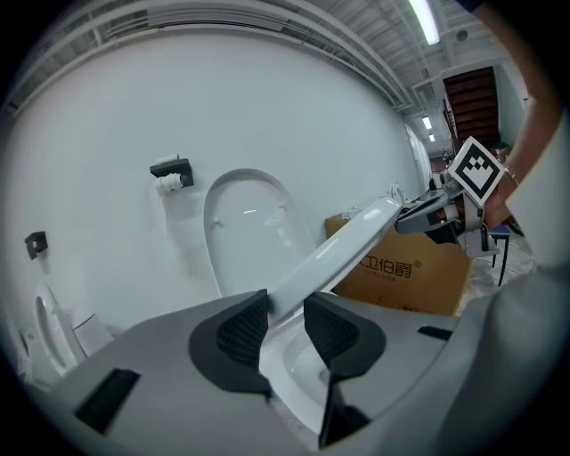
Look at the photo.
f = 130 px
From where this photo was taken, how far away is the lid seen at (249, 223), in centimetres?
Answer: Approximately 46.9 cm
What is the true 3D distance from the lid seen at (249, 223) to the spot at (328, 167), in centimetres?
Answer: Approximately 75.2 cm
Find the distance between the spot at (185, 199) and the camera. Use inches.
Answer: Approximately 21.0 in
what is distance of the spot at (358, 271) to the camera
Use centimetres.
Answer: Approximately 74.2 cm
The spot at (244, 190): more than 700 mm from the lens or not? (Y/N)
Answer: N
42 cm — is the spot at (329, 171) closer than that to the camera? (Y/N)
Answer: N
